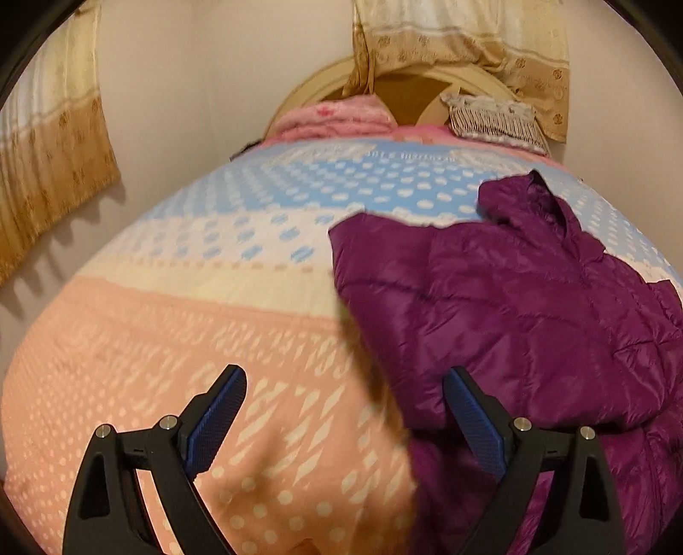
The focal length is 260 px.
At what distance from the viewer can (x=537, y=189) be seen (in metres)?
0.371

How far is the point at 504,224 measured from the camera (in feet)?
1.028

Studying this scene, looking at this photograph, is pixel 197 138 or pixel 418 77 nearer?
pixel 418 77

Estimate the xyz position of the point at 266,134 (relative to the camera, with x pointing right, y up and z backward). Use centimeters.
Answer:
(-56.2, 114.1, -157.0)

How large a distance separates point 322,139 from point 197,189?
63.0 centimetres

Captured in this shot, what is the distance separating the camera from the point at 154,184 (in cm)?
125.4

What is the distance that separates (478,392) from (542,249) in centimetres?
29.7

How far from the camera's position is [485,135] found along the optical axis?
3.356 feet

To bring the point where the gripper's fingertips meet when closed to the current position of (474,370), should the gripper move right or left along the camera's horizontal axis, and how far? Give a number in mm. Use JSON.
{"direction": "right", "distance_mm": 63}

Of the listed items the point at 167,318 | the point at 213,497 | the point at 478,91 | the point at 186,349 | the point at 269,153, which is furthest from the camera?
the point at 478,91

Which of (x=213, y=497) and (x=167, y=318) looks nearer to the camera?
(x=213, y=497)

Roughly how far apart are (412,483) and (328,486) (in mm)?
52

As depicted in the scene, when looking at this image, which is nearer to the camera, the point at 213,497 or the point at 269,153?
the point at 213,497

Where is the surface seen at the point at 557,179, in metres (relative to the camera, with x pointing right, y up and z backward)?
(0.737, 0.399, -0.626)

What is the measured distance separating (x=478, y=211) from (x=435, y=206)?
3.06 inches

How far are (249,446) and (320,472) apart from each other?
0.054m

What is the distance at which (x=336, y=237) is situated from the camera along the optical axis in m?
0.199

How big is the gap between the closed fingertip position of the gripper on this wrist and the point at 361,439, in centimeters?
6.9

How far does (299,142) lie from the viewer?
1000 mm

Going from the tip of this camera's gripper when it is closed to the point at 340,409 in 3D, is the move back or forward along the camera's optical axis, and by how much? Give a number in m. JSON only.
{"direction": "forward", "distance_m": 0.046}

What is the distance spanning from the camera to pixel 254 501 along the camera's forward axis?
12.3 centimetres

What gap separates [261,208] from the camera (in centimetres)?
45.0

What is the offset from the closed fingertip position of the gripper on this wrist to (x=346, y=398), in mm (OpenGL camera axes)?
(1, -41, -53)

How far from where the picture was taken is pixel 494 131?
101.5 centimetres

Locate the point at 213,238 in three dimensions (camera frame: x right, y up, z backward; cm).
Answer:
(-21.5, 9.1, -38.4)

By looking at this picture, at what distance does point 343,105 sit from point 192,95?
4.225ft

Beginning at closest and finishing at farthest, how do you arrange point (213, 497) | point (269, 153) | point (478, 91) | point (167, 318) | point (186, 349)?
point (213, 497)
point (186, 349)
point (167, 318)
point (269, 153)
point (478, 91)
